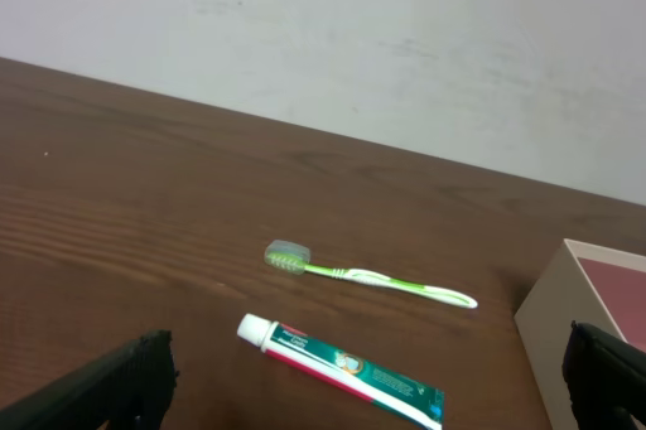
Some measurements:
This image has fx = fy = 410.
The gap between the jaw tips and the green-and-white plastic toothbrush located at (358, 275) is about 26cm.
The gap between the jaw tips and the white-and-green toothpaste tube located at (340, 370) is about 18cm.
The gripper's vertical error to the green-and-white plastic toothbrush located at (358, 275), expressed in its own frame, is 14cm down.
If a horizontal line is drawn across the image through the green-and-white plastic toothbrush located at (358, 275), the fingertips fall below it.
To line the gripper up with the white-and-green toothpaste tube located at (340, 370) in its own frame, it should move 1cm left and 14cm down.
